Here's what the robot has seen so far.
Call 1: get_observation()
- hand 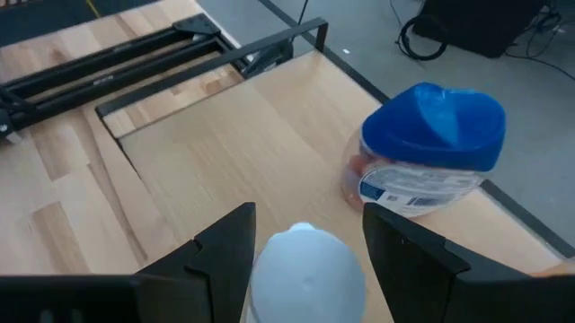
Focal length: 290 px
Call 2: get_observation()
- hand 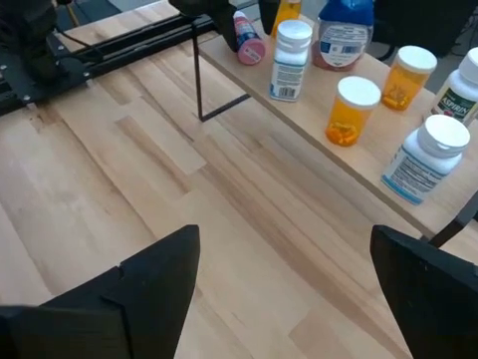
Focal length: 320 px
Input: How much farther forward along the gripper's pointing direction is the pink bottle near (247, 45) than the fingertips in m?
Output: About 0.363 m, forward only.
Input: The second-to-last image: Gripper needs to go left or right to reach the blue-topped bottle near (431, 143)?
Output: Pretty sure it's right.
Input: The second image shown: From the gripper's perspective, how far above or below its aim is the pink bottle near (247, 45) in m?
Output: Just 0.074 m up.
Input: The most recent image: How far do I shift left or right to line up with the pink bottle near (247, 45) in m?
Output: Roughly 0.025 m left for the pink bottle near (247, 45).
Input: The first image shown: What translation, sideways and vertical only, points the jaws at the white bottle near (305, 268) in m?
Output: Move 0.004 m left and 0.003 m down to align with the white bottle near (305, 268).
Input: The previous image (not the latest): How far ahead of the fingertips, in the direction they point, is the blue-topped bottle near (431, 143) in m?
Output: Something like 0.029 m.
